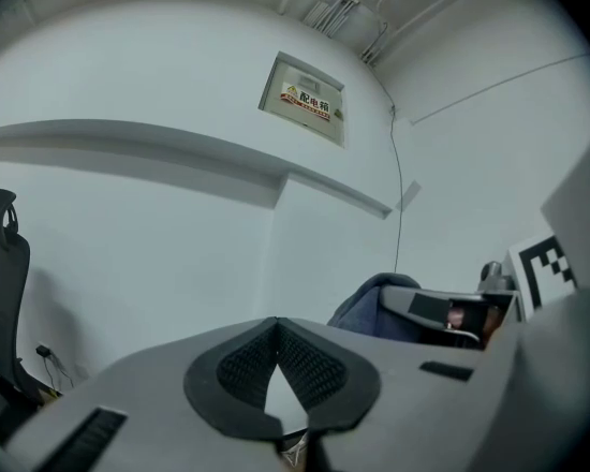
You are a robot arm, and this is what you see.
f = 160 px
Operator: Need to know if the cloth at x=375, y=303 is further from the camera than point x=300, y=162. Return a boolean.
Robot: false
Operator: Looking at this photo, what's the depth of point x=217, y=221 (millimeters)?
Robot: 589
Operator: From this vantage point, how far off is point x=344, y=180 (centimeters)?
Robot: 71.3
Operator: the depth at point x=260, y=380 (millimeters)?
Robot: 80
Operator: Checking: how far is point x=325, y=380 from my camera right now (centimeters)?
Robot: 6.2
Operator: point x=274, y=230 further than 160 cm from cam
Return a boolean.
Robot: false
